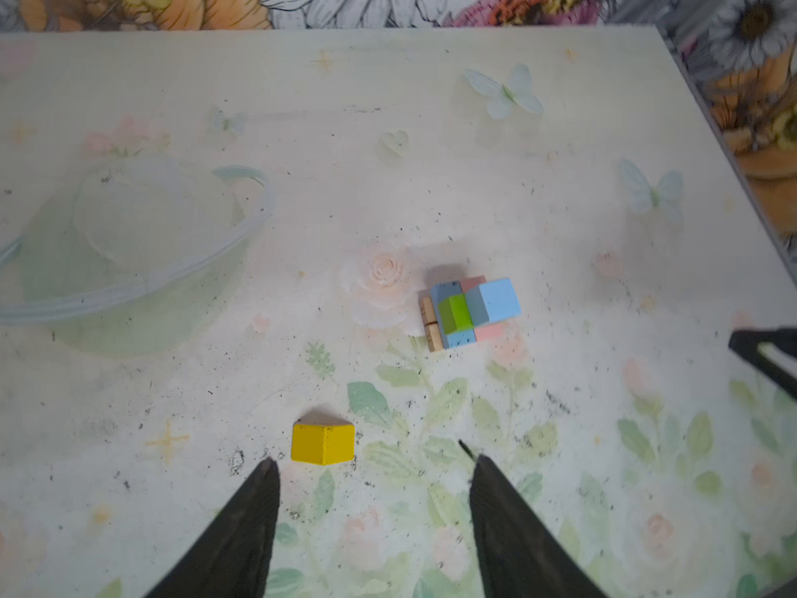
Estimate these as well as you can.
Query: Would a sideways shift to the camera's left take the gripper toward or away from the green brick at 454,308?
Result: away from
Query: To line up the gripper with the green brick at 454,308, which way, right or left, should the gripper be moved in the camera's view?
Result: right
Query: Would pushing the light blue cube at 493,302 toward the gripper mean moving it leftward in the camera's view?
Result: yes
